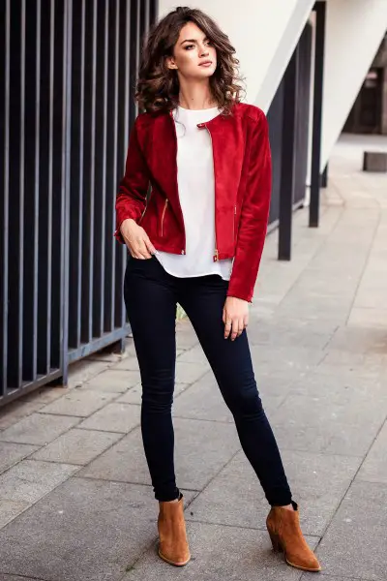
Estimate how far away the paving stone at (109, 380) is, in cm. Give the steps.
Endpoints: (87, 382), (140, 385)
Actual size ~ 30.3 cm
Apparent size = sqrt((140 - 87)**2 + (385 - 382)**2) = 53 px
Focal length ~ 1460 px
Depth = focal length * actual size / apparent size = 1460 * 30.3 / 53 = 834.7 cm
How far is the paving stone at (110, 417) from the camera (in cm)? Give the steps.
Endpoints: (86, 419), (139, 424)
Actual size ~ 26.8 cm
Apparent size = sqrt((139 - 86)**2 + (424 - 419)**2) = 53 px
Depth = focal length * actual size / apparent size = 1460 * 26.8 / 53 = 738.3 cm
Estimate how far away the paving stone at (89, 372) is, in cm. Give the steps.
Endpoints: (67, 387), (108, 360)
Actual size ~ 29.3 cm
Apparent size = sqrt((108 - 67)**2 + (387 - 360)**2) = 49 px
Depth = focal length * actual size / apparent size = 1460 * 29.3 / 49 = 873.0 cm
